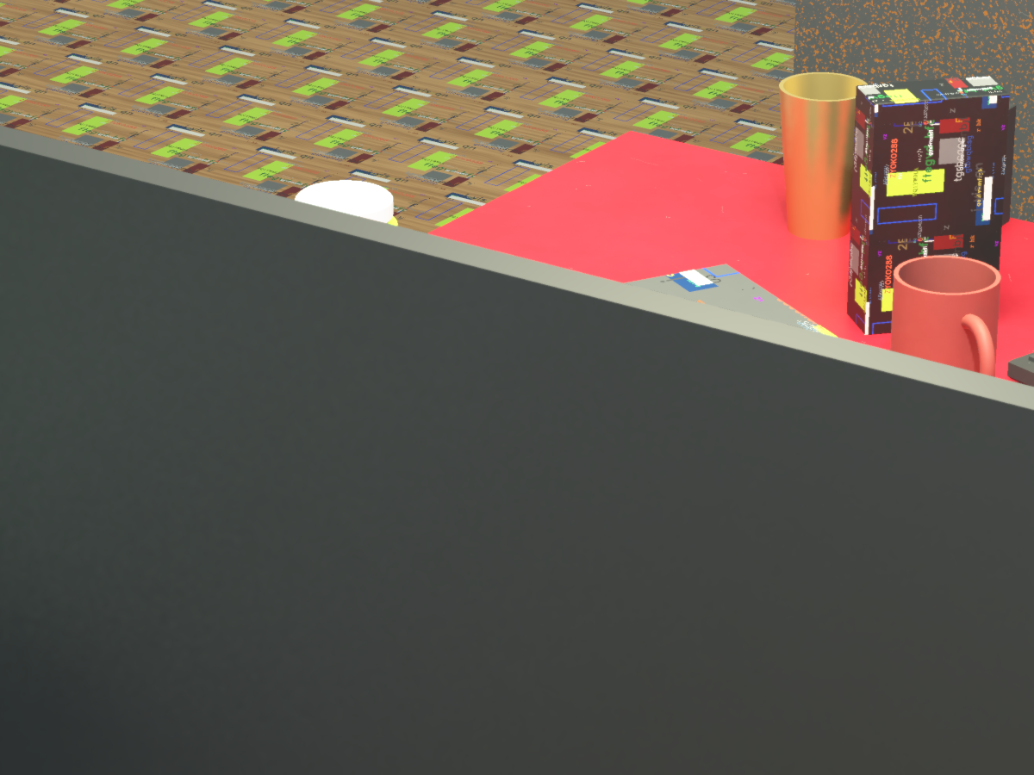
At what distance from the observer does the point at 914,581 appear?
154.5cm

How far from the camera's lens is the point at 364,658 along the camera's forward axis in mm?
1732

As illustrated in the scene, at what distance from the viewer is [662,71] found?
572.5 cm

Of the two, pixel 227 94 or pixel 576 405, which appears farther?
pixel 227 94

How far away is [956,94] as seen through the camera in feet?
8.552

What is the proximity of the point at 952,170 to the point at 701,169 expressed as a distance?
1.218 feet

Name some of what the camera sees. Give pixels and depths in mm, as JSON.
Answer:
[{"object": "cup", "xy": [819, 152], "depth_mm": 2788}]

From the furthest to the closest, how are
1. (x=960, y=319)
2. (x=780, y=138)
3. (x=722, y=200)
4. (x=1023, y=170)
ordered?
1. (x=780, y=138)
2. (x=1023, y=170)
3. (x=722, y=200)
4. (x=960, y=319)

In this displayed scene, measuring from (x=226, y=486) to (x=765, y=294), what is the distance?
39.53 inches

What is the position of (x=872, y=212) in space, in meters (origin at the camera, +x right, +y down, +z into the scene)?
(0.240, -0.119, 2.619)

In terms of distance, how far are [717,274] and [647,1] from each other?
3.347 meters

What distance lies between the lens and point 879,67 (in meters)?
3.213

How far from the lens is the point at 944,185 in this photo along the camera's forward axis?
8.609 feet

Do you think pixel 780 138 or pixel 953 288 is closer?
pixel 953 288

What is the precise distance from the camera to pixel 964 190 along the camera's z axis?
103.51 inches

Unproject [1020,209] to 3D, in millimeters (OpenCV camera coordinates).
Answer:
(413, -146, 3180)

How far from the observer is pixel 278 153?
17.672 ft

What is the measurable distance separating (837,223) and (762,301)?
6.33 inches
